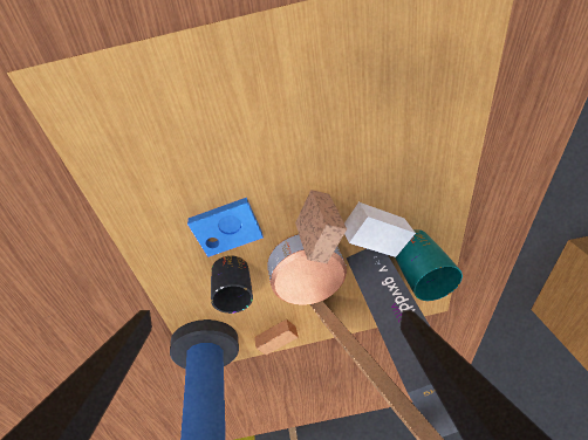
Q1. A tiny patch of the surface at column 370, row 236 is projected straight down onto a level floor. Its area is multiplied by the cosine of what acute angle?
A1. 0 degrees

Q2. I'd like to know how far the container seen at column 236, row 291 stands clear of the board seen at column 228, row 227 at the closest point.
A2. 0.6 inches

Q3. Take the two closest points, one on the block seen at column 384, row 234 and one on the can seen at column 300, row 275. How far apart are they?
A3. 0.6 inches

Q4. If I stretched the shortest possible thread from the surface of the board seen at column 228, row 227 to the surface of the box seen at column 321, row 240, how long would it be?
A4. 1.4 inches

